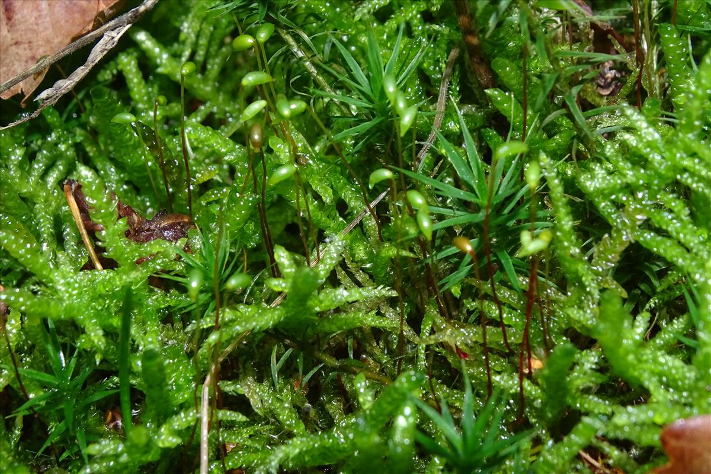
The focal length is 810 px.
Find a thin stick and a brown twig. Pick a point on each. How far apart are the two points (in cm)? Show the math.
Thin stick: at (439, 109), depth ≈ 13.1 cm
Brown twig: at (81, 224), depth ≈ 13.4 cm
Gap in the image plane ≈ 6.2 cm
Depth gap = 13.4 - 13.1 = 0.3 cm
Distance = √(gap in the image plane² + depth gap²) = √(6.2² + 0.3²) = 6.2 cm
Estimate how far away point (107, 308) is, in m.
0.121
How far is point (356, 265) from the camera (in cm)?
12.8
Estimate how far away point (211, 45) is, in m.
0.155
